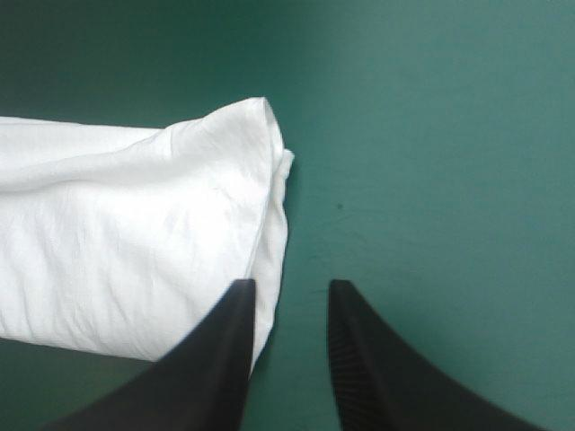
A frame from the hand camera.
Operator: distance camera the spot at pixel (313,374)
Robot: Along the camera's viewing axis, the spot at pixel (313,374) is 10.0 in out.
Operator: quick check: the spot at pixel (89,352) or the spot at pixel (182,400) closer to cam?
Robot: Of the spot at pixel (89,352) and the spot at pixel (182,400), the camera is closer to the spot at pixel (182,400).
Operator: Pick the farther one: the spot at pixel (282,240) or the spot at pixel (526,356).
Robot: Of the two, the spot at pixel (282,240) and the spot at pixel (526,356), the farther is the spot at pixel (282,240).
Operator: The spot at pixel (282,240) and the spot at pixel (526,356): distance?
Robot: The vector from the spot at pixel (282,240) to the spot at pixel (526,356) has a length of 5.8 in.
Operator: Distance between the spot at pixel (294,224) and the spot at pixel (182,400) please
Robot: The Euclidean distance from the spot at pixel (294,224) to the spot at pixel (182,400) measures 8.7 in.
